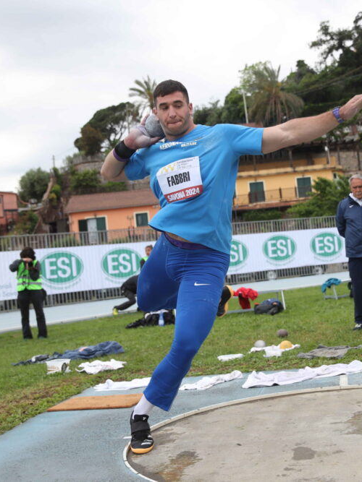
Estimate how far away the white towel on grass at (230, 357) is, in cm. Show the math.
Edges: (217, 358), (243, 356)
Real size ≈ 32.7 cm
Size in the image = √((243 - 217)² + (358 - 356)²) = 26 px
Focal length ≈ 600 px
Distance = focal length × real size / size in the image = 600 × 32.7 / 26 = 754.6 cm
